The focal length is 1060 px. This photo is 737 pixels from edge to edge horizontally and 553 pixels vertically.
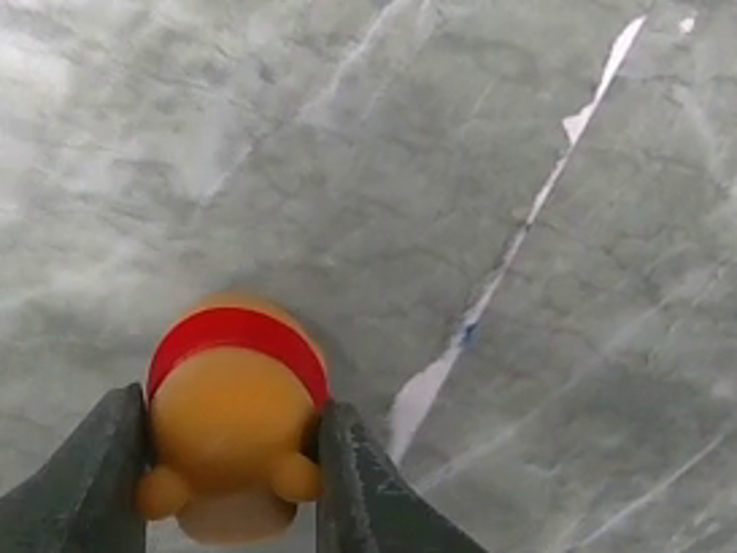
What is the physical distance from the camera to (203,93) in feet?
0.554

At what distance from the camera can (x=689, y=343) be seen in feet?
0.650

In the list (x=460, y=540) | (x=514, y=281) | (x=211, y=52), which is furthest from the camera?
(x=514, y=281)

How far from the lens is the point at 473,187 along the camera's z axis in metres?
0.182

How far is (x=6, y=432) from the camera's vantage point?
178mm

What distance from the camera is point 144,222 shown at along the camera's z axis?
173 millimetres

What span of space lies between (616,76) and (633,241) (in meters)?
0.029

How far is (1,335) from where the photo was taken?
0.567ft

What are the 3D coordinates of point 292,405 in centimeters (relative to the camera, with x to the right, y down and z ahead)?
(-1.0, 1.7, 14.1)

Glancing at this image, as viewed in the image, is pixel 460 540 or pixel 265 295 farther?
pixel 265 295

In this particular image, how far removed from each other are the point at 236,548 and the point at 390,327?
0.164 feet

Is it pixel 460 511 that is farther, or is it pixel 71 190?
pixel 460 511

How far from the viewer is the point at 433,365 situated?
0.622 feet

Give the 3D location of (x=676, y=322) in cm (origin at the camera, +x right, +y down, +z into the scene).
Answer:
(5.5, 0.8, 19.6)

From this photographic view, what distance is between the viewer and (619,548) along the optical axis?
0.207 m

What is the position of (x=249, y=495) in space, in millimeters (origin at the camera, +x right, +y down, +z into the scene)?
(-16, 29, 139)

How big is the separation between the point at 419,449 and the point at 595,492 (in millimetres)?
36

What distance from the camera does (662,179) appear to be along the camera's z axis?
0.188m

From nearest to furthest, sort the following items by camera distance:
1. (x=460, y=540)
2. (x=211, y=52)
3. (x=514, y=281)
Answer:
(x=460, y=540)
(x=211, y=52)
(x=514, y=281)

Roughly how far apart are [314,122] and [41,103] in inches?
1.73

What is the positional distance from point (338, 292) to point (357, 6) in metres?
0.048

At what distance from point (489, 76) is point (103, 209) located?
0.067 meters
